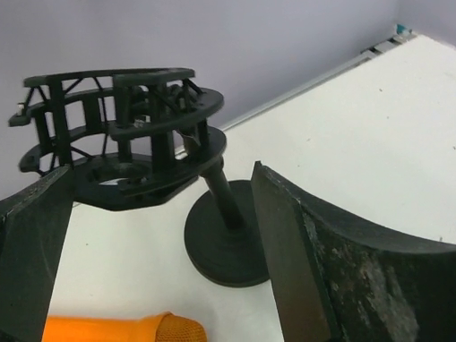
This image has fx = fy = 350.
The distance separating the cage at pixel column 121, row 136 from the fingertips is 0.9 in.
